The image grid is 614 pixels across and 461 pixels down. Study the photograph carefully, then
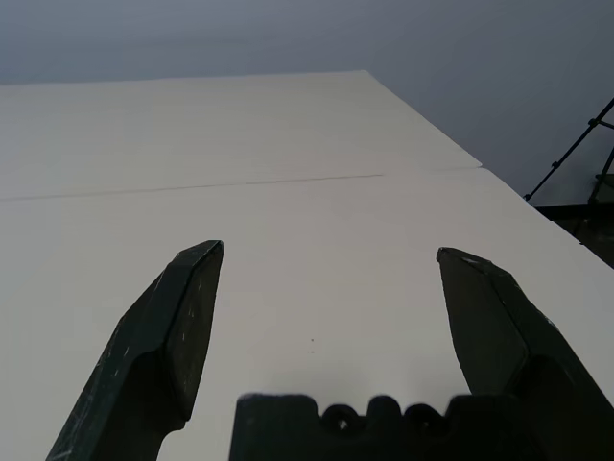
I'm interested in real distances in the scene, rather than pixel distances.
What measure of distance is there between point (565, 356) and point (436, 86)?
1053mm

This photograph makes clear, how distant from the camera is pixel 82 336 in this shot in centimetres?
23.9

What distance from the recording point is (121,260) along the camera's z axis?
30.3 cm

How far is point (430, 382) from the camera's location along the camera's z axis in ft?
0.631

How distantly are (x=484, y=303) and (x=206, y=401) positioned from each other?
0.511ft

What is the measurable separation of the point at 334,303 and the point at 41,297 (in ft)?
0.698

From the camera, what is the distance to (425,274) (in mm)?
262

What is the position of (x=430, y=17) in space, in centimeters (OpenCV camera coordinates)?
(30.8, -51.0, 89.9)

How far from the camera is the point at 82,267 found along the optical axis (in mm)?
299

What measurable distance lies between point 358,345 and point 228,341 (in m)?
0.077

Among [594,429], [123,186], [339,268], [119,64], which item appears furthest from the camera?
[119,64]

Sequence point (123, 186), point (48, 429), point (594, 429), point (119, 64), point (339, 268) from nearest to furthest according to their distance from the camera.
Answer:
1. point (594, 429)
2. point (48, 429)
3. point (339, 268)
4. point (123, 186)
5. point (119, 64)

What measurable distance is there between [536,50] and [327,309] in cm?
112.2

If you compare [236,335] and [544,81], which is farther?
[544,81]

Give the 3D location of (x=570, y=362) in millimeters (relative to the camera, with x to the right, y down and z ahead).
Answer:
(52, 26, 73)

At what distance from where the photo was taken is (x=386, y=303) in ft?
0.792

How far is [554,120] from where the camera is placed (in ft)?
3.741

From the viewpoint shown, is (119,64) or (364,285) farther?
(119,64)

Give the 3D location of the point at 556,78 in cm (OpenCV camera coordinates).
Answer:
(72.8, -43.3, 106.7)

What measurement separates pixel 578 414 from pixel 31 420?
23.8 centimetres

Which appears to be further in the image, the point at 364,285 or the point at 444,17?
the point at 444,17

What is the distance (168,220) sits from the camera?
0.349 metres

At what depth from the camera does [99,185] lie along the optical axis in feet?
1.376
